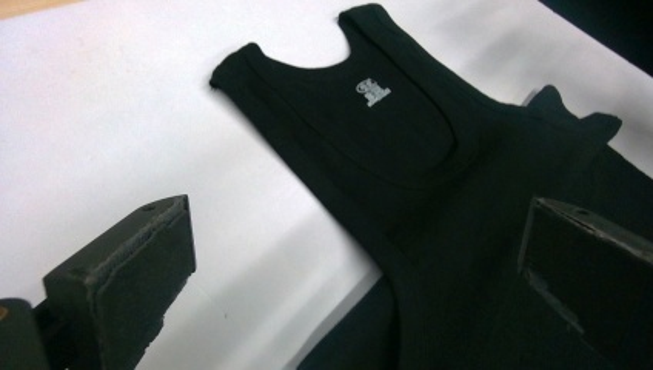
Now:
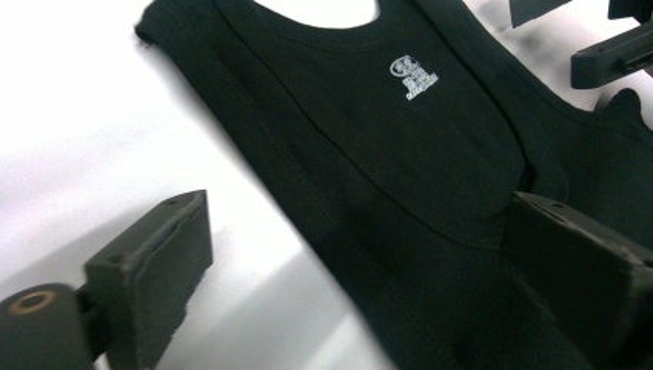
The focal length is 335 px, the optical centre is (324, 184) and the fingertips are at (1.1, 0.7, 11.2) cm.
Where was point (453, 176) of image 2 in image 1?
[398, 150]
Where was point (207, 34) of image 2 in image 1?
[245, 80]
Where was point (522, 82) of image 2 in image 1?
[456, 87]
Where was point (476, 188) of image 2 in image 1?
[414, 157]
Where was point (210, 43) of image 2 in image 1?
[247, 85]
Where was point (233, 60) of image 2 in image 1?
[260, 94]
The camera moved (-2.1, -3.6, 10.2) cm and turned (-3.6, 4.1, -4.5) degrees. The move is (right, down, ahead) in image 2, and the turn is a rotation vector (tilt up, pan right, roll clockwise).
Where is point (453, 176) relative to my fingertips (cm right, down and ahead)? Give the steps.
In image 1: (398, 150)
Lens distortion: small
With the camera's turn undone = (398, 150) rotated by (3.6, -4.1, 4.5) degrees = (377, 134)
Disparity in x = 377 - 453 = -76 px
Pixels from centre = 377 - 324 = 53 px
Depth = (focal length * move right - pixels from centre * move ahead) / disparity = (335 * (-2.1) - 53 * 10.2) / (-76) = (-703.5 - 540.6) / (-76) = -1244.1 / (-76) = 16.4 cm
Right of the camera = (x - centre x) * depth / focal length = (453 - 324) * 16.4 / 335 = 6.3 cm
Down from the camera = (y - centre y) * depth / focal length = (176 - 184) * 16.4 / 335 = -0.4 cm
Offset = (right, down, depth) - fingertips = (6.3, -0.4, 16.4) - (1.1, 0.7, 11.2) = (5.2, -1.1, 5.2) cm
Between the fingers? no
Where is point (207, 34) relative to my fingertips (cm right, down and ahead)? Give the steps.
In image 1: (245, 80)
Lens distortion: small
With the camera's turn undone = (245, 80) rotated by (3.6, -4.1, 4.5) degrees = (227, 47)
Disparity in x = 227 - 207 = 20 px
Pixels from centre = 227 - 324 = -97 px
Depth = (focal length * move right - pixels from centre * move ahead) / disparity = (335 * (-2.1) - (-97) * 10.2) / 20 = (-703.5 - (-989.4)) / 20 = 285.9 / 20 = 14.3 cm
Right of the camera = (x - centre x) * depth / focal length = (207 - 324) * 14.3 / 335 = -5.0 cm
Down from the camera = (y - centre y) * depth / focal length = (34 - 184) * 14.3 / 335 = -6.4 cm
Offset = (right, down, depth) - fingertips = (-5.0, -6.4, 14.3) - (1.1, 0.7, 11.2) = (-6.1, -7.1, 3.1) cm
Between the fingers? no
